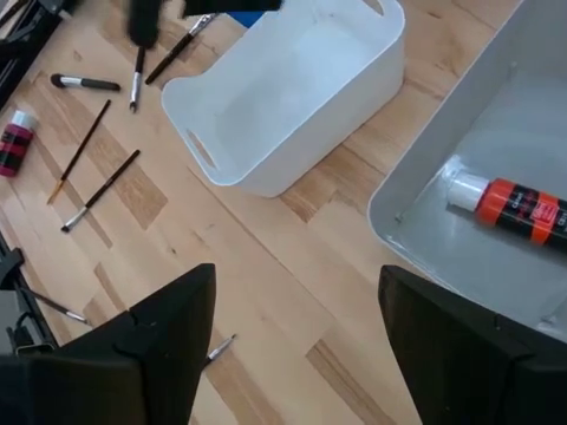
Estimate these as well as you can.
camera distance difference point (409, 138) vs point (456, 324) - 27.1cm
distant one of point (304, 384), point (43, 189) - point (43, 189)
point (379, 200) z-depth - 27.5cm
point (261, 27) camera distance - 39.9cm
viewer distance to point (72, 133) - 52.7cm
